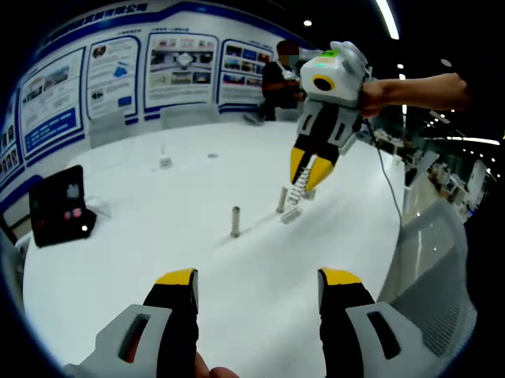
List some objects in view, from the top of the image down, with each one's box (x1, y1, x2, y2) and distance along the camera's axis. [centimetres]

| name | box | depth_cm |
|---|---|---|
| wall poster | [218, 39, 273, 105] | 194.4 |
| white chair | [160, 103, 220, 130] | 90.6 |
| small metal cylinder | [276, 187, 288, 213] | 33.7 |
| small metal cylinder | [301, 189, 316, 201] | 40.0 |
| small metal cylinder | [230, 206, 240, 238] | 26.9 |
| small metal cylinder | [281, 207, 301, 224] | 33.5 |

